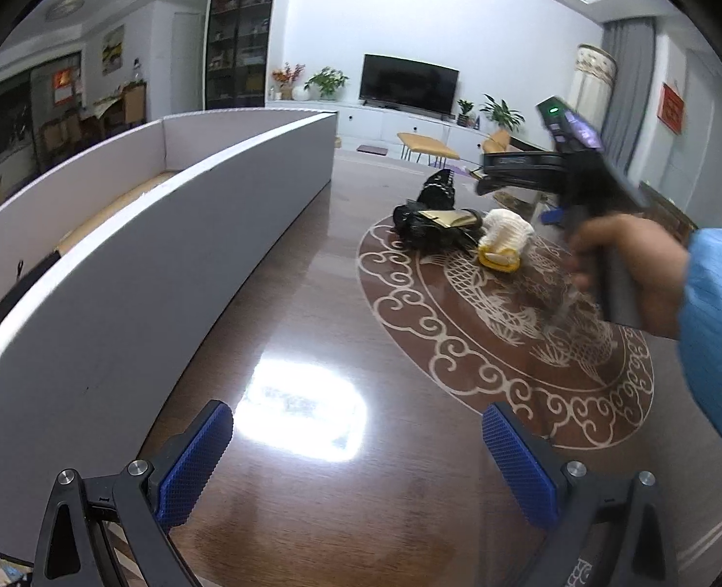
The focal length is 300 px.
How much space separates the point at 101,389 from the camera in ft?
0.315

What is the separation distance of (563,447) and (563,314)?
0.158 meters

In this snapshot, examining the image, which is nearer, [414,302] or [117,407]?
[117,407]

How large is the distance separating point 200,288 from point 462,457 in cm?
19.3

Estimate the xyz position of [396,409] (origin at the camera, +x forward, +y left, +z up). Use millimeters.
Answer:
(170, -22, -70)

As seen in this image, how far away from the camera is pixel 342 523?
4.52 inches

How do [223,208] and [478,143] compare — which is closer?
[223,208]

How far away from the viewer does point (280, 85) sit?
8.038 feet

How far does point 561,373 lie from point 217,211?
0.944 feet

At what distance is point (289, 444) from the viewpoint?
0.145 m

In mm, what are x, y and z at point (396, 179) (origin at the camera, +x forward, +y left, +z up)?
(485, -61, 196)

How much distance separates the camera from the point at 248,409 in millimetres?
156

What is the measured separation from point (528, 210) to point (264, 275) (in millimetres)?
463

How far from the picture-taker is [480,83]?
2.202 m

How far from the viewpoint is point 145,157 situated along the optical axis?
36.0cm

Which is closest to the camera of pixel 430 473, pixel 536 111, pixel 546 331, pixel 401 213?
pixel 430 473

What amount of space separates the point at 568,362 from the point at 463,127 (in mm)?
2838

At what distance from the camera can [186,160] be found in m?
0.409

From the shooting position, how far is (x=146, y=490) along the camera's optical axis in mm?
53

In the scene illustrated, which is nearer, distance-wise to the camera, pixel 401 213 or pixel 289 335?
pixel 289 335

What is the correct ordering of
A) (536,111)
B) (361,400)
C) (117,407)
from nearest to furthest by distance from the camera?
(117,407) < (361,400) < (536,111)

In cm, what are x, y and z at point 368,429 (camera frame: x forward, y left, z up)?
(15.8, -0.5, -7.7)

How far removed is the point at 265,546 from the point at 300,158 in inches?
12.87
